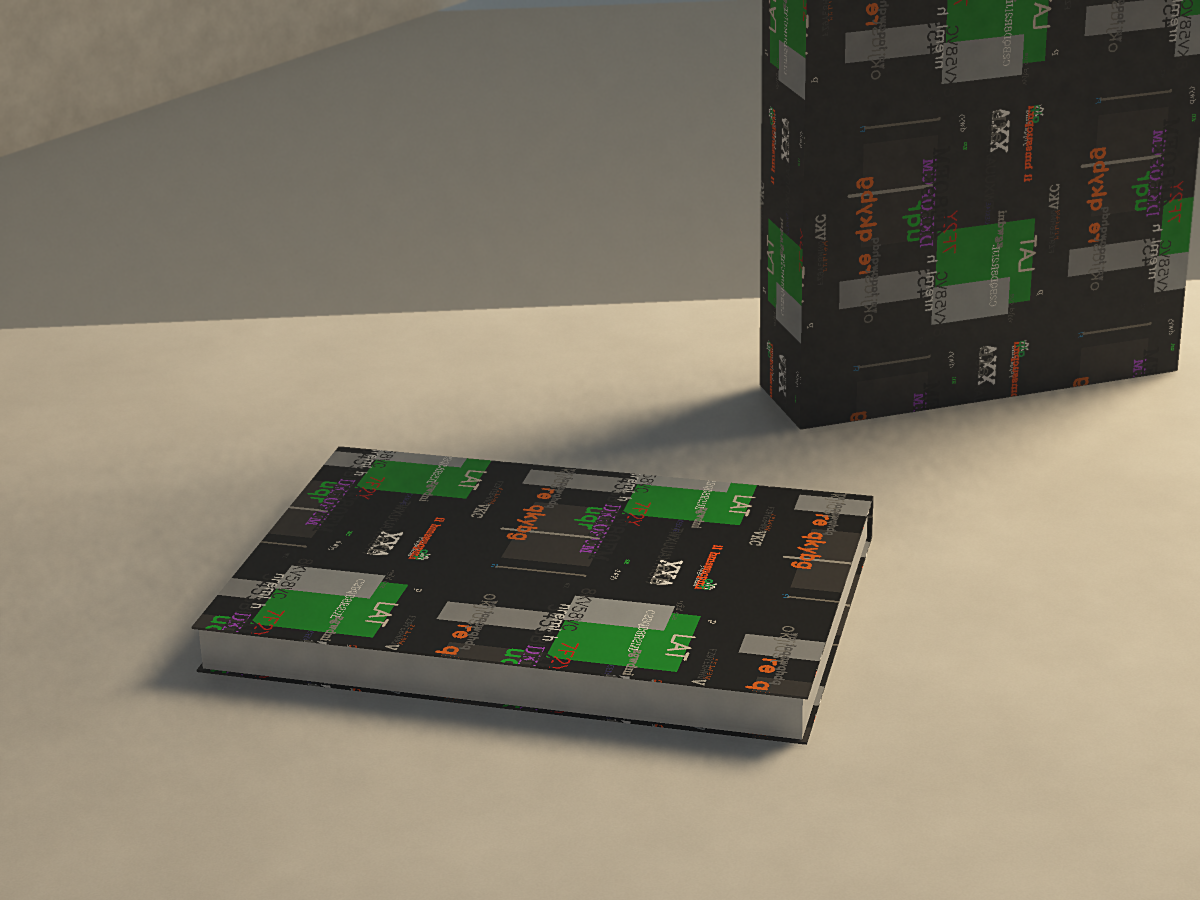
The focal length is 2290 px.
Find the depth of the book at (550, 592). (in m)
0.884
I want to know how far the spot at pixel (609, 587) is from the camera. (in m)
0.886
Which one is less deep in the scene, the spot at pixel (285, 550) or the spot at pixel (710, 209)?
spot at pixel (285, 550)
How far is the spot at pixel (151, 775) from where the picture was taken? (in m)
0.812
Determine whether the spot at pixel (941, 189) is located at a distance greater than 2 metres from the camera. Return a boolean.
False
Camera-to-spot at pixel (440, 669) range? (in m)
0.848
